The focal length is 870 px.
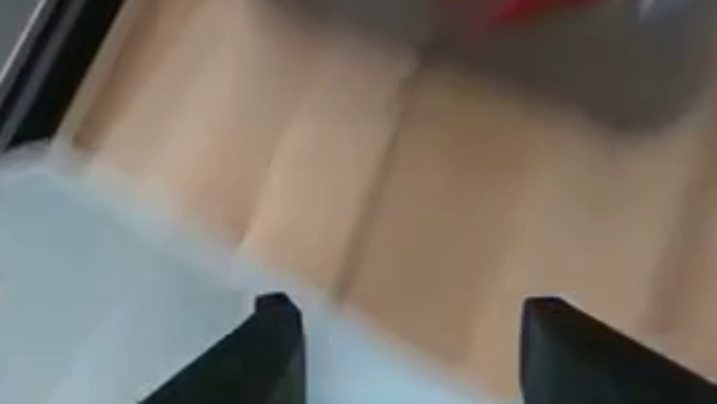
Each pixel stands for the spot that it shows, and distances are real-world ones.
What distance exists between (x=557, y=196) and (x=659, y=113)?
1.63 inches

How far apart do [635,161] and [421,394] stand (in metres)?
0.099

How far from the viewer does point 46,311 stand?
27.0 cm

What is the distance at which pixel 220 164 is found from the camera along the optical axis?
0.316 meters

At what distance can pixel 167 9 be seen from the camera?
1.150ft

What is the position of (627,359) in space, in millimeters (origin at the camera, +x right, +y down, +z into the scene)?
(26, 16, 87)

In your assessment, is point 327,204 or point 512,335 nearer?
point 512,335

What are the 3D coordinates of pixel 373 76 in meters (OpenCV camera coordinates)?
(0.005, -0.045, 0.312)

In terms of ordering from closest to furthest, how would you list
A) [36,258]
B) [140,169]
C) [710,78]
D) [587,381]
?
[587,381], [36,258], [710,78], [140,169]

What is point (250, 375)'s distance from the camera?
0.082 m

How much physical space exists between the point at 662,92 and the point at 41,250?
0.199 meters

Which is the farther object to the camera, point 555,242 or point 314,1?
point 314,1

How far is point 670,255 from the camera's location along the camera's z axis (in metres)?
0.261

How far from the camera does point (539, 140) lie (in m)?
0.286

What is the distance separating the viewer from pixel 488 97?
297 mm

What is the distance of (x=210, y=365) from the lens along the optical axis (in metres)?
0.085

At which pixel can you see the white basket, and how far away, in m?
(9, 391), 0.273 m
